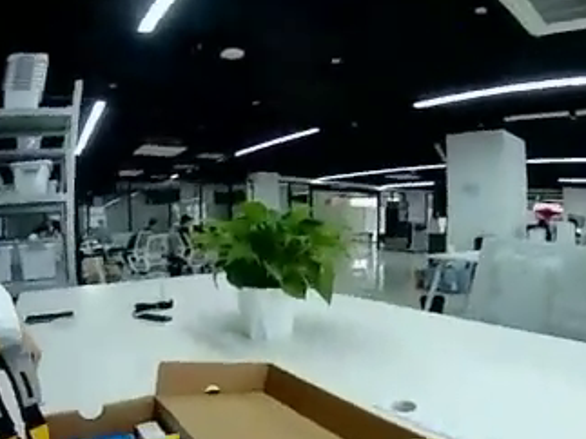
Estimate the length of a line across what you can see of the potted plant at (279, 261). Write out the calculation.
Actual span ≈ 27.6 cm
Opposite edges: (235, 286), (338, 229)
Apparent span = √((338 - 235)² + (286 - 229)²) = 118 px
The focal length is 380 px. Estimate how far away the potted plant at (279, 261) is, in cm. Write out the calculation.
Depth = focal length · actual span / apparent span = 380 · 27.6 / 118 = 88.9 cm
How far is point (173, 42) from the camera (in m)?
2.874
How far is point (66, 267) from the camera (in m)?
2.255
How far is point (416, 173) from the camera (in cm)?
516.5
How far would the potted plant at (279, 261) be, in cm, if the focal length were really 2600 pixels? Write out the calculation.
Depth = focal length · actual span / apparent span = 2600 · 27.6 / 118 = 608.1 cm
